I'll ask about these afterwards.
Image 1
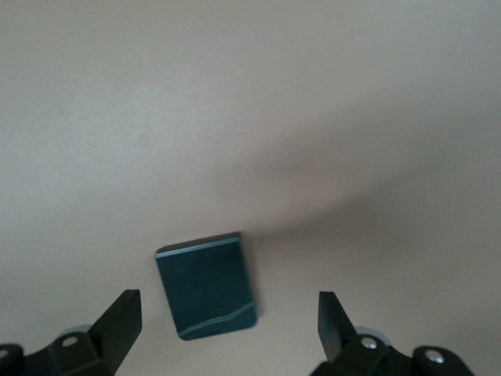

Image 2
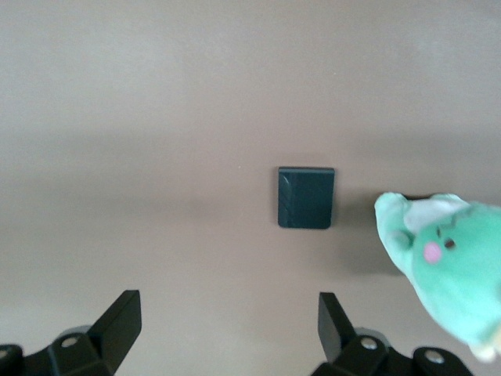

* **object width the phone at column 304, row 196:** 7 centimeters
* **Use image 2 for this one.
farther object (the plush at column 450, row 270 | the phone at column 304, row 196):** the phone
